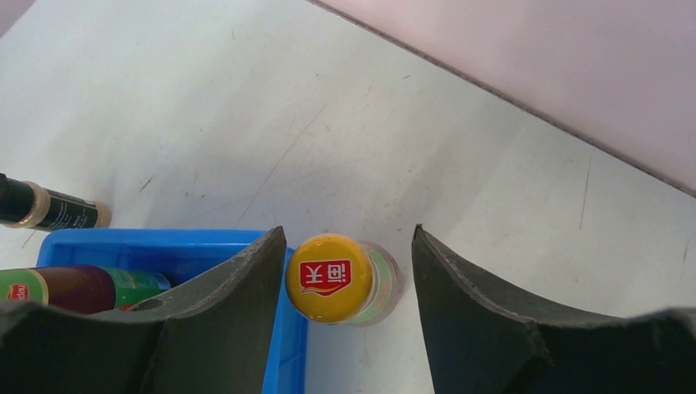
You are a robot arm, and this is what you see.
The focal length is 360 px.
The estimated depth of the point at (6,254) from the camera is 14.7 in.
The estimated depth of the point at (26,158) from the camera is 15.8 in.
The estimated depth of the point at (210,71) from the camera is 15.5 in.
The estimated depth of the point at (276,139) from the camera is 14.2 in.
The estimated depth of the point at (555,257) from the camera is 11.6 in.
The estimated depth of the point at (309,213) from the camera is 13.2 in.
